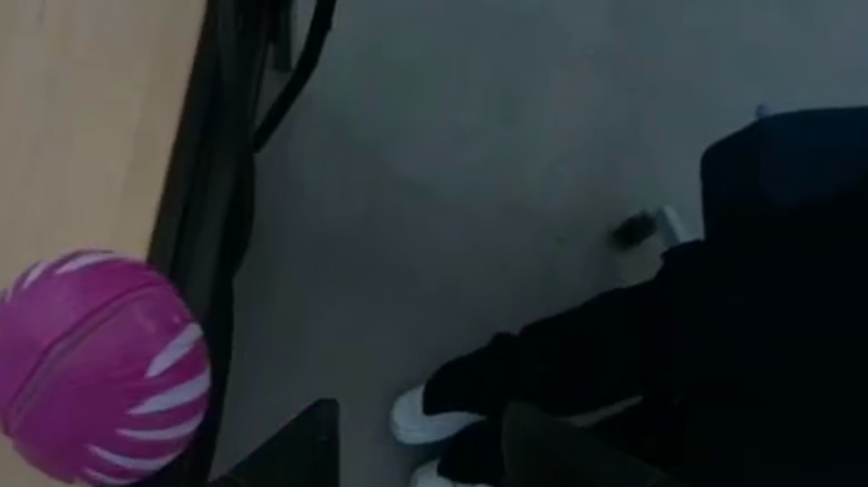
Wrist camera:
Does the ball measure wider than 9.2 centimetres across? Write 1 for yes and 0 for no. 0
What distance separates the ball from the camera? From the viewpoint of this photo, the ball is 12.7 centimetres away.
